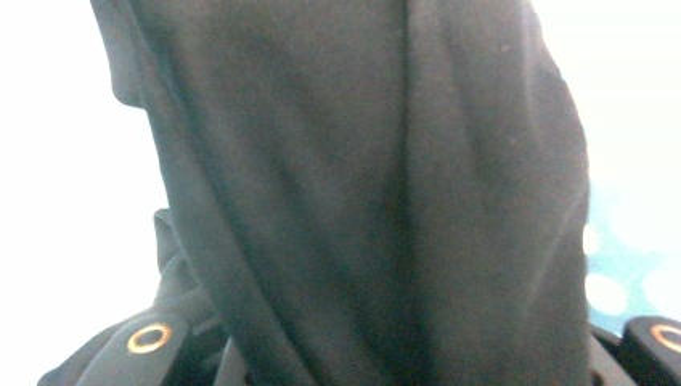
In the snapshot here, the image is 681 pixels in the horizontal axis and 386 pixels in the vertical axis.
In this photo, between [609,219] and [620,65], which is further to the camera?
[620,65]

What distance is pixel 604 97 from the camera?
0.508ft

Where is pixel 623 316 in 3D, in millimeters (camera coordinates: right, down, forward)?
(100, 43, 122)

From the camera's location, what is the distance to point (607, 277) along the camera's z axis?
126 mm

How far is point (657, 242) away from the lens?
0.142 m

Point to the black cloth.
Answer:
(362, 161)

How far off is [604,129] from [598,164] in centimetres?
1.8

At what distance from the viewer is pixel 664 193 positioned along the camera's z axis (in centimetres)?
14.8

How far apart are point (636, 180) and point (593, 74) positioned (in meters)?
0.051

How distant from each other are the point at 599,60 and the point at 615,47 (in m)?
0.013

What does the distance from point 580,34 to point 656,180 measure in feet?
0.242

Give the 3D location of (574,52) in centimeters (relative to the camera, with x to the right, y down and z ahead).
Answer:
(10.7, -6.4, 15.8)

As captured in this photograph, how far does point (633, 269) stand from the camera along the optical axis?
5.13 inches

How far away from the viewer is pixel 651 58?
164mm

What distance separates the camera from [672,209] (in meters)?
0.146

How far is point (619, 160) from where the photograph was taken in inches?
5.83
